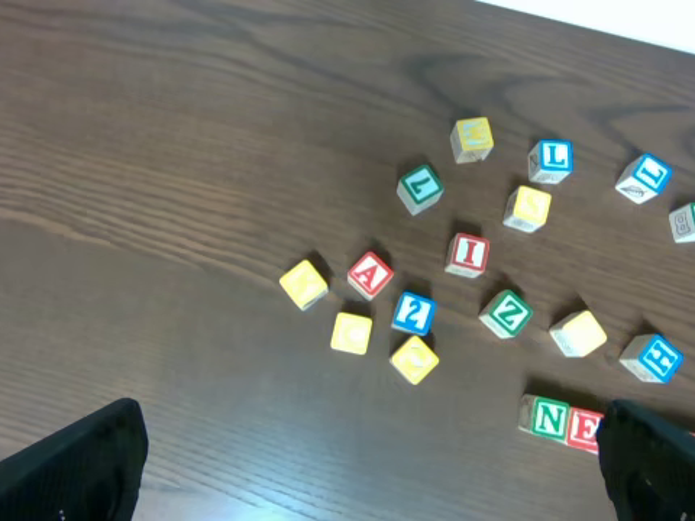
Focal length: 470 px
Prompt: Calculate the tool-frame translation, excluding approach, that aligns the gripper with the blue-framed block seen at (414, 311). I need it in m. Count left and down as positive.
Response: -0.039, 0.141

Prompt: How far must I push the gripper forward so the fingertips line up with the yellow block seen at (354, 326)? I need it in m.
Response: 0.259

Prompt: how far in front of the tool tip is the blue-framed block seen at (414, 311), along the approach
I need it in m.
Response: 0.268

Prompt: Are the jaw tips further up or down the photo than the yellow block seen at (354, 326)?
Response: down

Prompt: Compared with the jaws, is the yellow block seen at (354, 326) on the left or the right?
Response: left

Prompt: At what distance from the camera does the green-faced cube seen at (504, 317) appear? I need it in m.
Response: 0.400

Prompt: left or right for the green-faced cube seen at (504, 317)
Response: right

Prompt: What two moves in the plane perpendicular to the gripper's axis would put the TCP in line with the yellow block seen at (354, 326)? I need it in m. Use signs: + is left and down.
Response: 0.012, 0.150

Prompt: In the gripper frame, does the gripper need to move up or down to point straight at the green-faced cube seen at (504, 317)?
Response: down

